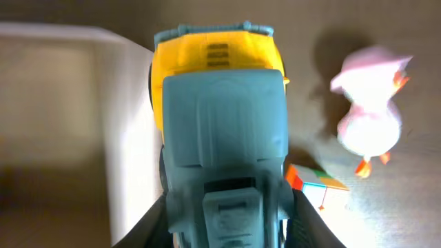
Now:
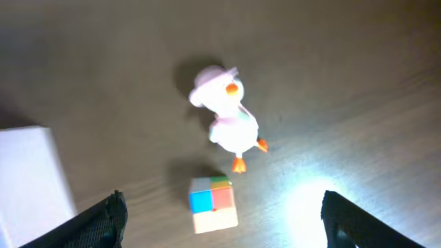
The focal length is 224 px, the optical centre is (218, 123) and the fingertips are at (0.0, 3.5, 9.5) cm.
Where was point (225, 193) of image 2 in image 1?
[339, 194]
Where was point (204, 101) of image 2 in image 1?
[349, 86]
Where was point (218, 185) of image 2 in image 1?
[332, 183]
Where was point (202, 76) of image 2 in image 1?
[362, 56]
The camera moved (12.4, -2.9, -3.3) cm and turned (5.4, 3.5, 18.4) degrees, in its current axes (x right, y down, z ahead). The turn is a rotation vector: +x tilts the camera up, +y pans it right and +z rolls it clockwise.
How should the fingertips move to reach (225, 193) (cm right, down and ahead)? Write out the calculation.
In image 1: (339, 194)
Lens distortion: small
Without the rotation = (339, 194) rotated by (-5.4, -3.5, -18.4) degrees = (344, 175)
Parallax in x = 344 - 225 = 119 px
Pixels from centre = 344 - 218 = 126 px
Depth = (focal length × move right - pixels from centre × move ahead) / parallax = (224 × 12.4 - 126 × (-3.3)) / 119 = (2777.6 - (-415.8)) / 119 = 3193.4 / 119 = 26.8 cm
Right of the camera = (x - centre x) × depth / focal length = (225 - 218) × 26.8 / 224 = 0.8 cm
Down from the camera = (y - centre y) × depth / focal length = (193 - 123) × 26.8 / 224 = 8.4 cm
From the fingertips = (right, down, depth) - fingertips = (0.8, 8.4, 26.8) - (0.0, 3.5, 9.5) = (0.8, 4.9, 17.3) cm
Between the fingers? no
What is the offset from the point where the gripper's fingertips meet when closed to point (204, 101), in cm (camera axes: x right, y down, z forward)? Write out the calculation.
In image 1: (349, 86)
Lens distortion: small
Without the rotation = (349, 86) rotated by (-5.4, -3.5, -18.4) degrees = (315, 73)
Parallax in x = 315 - 204 = 111 px
Pixels from centre = 315 - 218 = 97 px
Depth = (focal length × move right - pixels from centre × move ahead) / parallax = (224 × 12.4 - 97 × (-3.3)) / 111 = (2777.6 - (-320.1)) / 111 = 3097.7 / 111 = 27.9 cm
Right of the camera = (x - centre x) × depth / focal length = (204 - 218) × 27.9 / 224 = -1.7 cm
Down from the camera = (y - centre y) × depth / focal length = (101 - 123) × 27.9 / 224 = -2.7 cm
From the fingertips = (right, down, depth) - fingertips = (-1.7, -2.7, 27.9) - (0.0, 3.5, 9.5) = (-1.7, -6.2, 18.4) cm
Between the fingers? no
